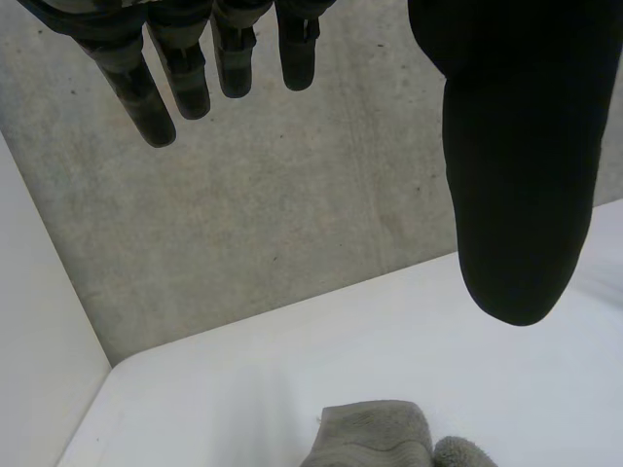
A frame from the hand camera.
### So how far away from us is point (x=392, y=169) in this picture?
roughly 73.6 cm

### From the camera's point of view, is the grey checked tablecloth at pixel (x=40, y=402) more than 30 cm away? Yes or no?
There isn't a grey checked tablecloth in this view.

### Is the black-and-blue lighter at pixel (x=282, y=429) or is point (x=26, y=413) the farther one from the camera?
I don't see any black-and-blue lighter in this image.

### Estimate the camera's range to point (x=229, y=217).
roughly 70.2 cm

